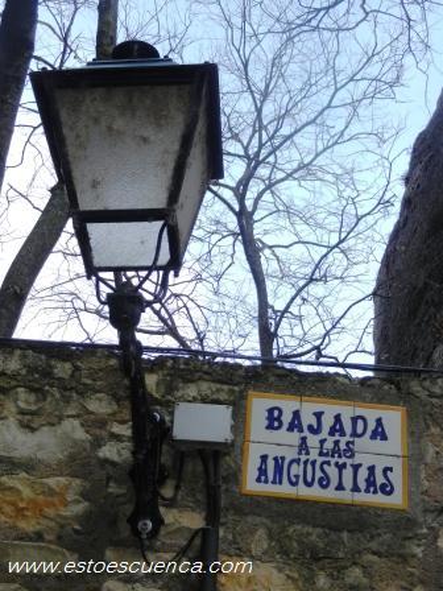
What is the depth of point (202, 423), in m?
2.348
